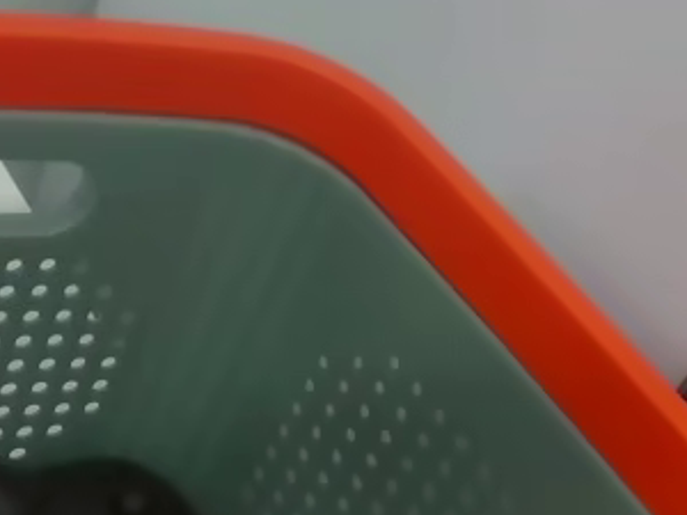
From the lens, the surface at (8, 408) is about 424 millimetres away.
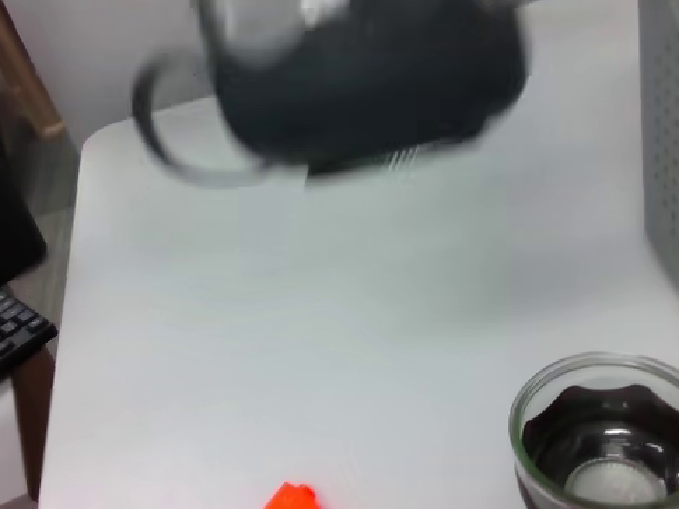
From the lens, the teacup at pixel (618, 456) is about 348 millimetres away.
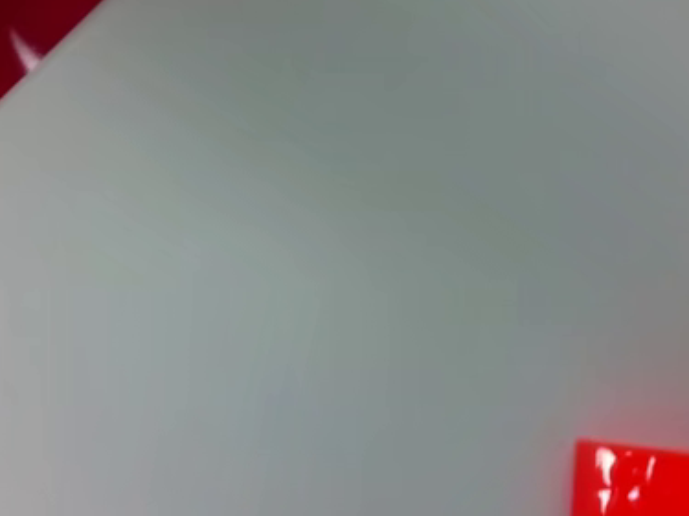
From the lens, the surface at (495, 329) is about 190 millimetres away.
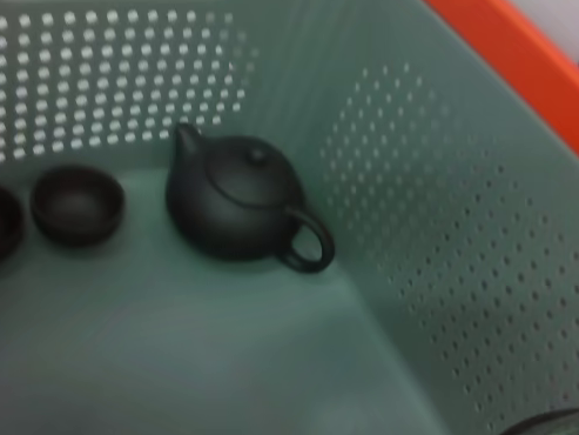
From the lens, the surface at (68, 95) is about 357 millimetres away.
